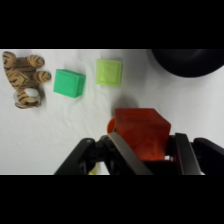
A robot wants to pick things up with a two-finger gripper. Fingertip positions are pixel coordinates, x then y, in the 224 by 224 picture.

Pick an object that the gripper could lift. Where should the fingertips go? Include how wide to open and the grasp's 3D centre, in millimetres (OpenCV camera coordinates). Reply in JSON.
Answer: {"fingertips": [[67, 99], [73, 65]], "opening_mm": 89, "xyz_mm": [-108, -78, 311]}

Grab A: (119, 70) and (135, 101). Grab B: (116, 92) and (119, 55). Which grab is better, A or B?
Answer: B

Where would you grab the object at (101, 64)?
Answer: [[94, 72], [125, 75]]

